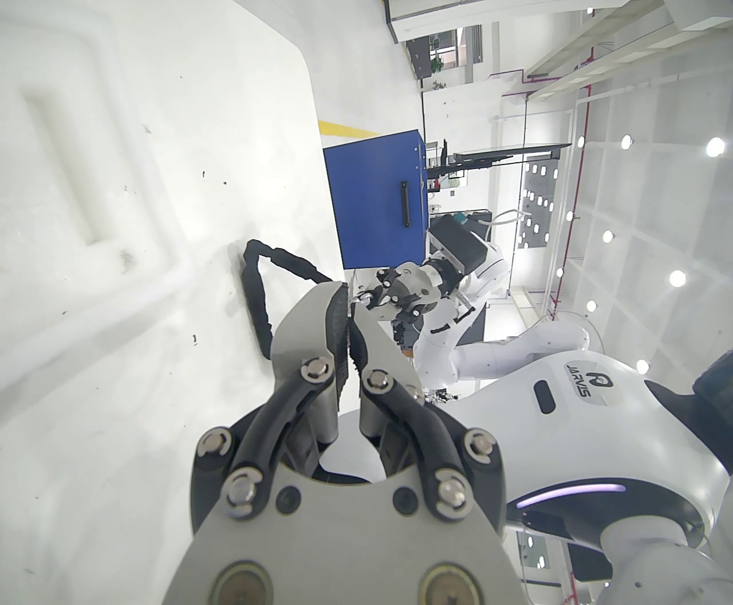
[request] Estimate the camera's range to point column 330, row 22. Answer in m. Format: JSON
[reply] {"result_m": 2.162}
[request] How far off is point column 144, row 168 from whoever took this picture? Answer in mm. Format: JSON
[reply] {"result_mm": 203}
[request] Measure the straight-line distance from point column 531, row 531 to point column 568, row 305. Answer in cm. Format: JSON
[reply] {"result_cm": 700.2}
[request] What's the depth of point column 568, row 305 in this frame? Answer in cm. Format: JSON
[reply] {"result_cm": 577.2}
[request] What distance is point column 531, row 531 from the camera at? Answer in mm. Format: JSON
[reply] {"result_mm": 395}
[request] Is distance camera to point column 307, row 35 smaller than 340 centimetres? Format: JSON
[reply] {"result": true}
